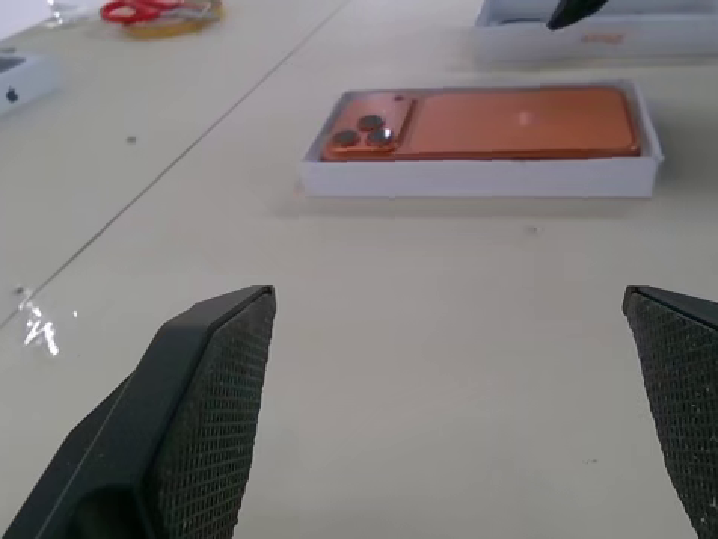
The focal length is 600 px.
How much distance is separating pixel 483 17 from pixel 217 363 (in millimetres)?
448

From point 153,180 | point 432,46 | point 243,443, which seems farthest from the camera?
point 432,46

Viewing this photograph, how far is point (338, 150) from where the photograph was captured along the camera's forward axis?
1.011ft

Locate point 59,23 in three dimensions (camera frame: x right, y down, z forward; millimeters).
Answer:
(-351, -289, 708)

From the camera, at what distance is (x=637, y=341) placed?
0.10 metres

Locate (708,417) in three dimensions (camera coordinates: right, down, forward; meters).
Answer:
(0.046, 0.020, 0.076)

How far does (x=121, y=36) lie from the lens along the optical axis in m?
0.63

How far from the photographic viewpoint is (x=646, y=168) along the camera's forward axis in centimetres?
26.3

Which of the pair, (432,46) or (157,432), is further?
(432,46)

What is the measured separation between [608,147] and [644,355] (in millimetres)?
205

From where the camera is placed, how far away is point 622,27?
39.7cm

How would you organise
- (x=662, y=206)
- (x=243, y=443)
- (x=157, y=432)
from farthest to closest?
(x=662, y=206)
(x=243, y=443)
(x=157, y=432)

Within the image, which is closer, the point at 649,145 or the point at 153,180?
the point at 649,145

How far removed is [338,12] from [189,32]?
0.510 feet

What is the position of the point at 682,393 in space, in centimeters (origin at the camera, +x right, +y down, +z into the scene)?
(4.6, 1.8, 8.3)

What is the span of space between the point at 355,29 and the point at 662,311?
507mm

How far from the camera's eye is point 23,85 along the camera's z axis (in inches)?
19.81

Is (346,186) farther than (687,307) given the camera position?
Yes

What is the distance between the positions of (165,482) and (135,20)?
2.182 feet

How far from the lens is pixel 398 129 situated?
1.036ft

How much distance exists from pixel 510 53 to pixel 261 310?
0.38 meters

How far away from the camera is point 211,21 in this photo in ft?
2.07

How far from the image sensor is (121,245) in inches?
12.26
